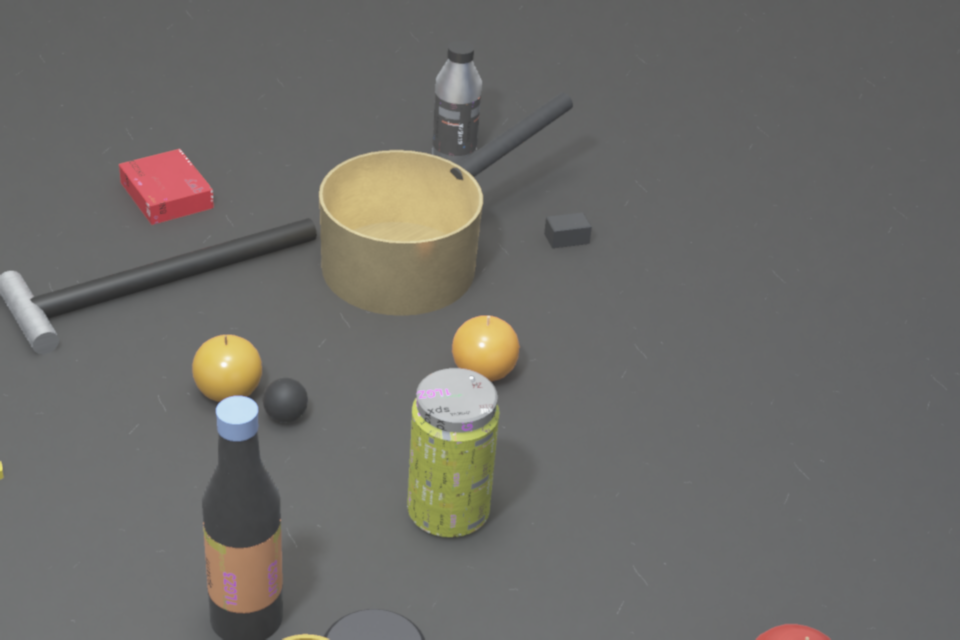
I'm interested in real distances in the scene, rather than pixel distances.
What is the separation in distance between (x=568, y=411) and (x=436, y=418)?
25.7 cm

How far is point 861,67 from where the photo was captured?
6.772 feet

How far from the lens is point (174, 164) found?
5.664 ft

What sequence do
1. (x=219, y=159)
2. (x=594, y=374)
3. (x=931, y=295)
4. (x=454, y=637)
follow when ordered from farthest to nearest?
(x=219, y=159) → (x=931, y=295) → (x=594, y=374) → (x=454, y=637)

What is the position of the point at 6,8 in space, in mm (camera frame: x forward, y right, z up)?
(2035, -632, 415)

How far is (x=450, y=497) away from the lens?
4.293 feet

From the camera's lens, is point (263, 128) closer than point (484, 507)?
No

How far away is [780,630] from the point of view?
47.15 inches

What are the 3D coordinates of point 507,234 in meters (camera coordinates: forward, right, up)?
(1.709, 0.031, 0.096)

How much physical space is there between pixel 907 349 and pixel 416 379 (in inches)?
20.41

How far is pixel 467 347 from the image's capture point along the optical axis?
4.844ft

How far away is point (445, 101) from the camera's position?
175.8 centimetres

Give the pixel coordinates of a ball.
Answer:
[285,400]

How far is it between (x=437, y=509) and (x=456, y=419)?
0.342ft

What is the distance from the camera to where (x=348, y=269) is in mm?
1565

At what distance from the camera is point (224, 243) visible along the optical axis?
161.9 centimetres

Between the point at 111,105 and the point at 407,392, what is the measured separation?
2.058 ft

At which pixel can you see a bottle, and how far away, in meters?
(457, 105), 1.756 meters

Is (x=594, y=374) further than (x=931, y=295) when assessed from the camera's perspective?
No
